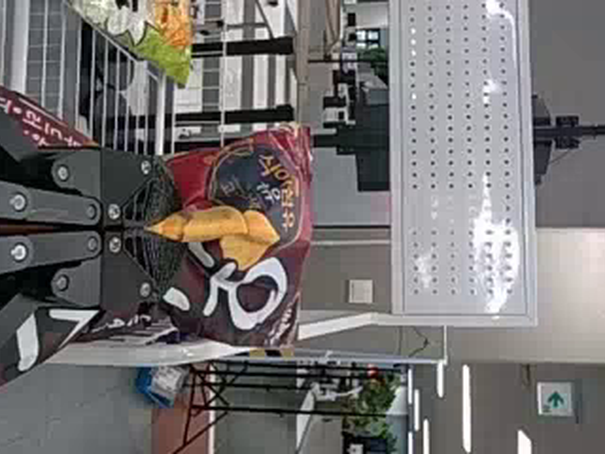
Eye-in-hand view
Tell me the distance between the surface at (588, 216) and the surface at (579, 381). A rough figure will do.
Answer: 109 centimetres.
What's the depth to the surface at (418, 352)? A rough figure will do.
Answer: 197 centimetres.
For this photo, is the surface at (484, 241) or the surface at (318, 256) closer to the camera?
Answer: The surface at (484, 241).
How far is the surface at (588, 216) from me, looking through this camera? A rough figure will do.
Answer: 260 centimetres.
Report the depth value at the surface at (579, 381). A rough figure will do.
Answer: 261 centimetres.
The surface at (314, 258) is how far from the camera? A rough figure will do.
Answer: 227 centimetres.
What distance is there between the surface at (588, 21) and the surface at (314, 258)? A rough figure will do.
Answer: 256 centimetres.
